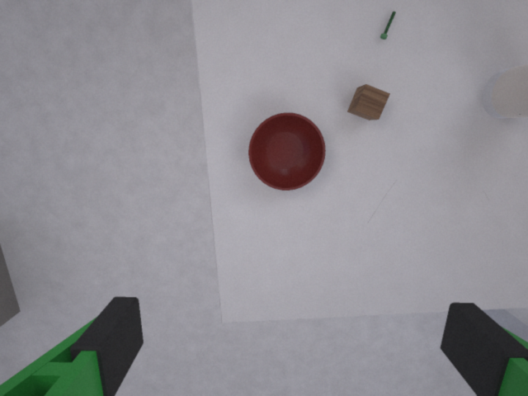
**Question:** Would the hand remain short of the bolt following a 20 centimetres forward move along its axis? Yes or no?
**Answer:** yes

**Question:** As viewed from the wrist camera, by how much is the cube above or below the gripper's line? Roughly is fine.
**Answer:** Should be 8 centimetres up.

**Question:** how far should the hand go to the side and up or down to be in front of the bolt
Roughly is fine.
**Answer:** 13 centimetres to the right and 16 centimetres up, then it's aligned.

**Question:** What's the left-right separation from the fingertips to the cube? Roughly is fine.
**Answer:** About 11 centimetres to the right, I think.

**Question:** how far should the hand go to the side and up or down to be in front of the spot at pixel column 251, row 71
Roughly is fine.
**Answer:** Move 2 centimetres to the left and 12 centimetres up.

**Question:** Would moving the gripper 10 centimetres in its pointing direction leave it still before the bowl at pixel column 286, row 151? Yes or no?
**Answer:** yes

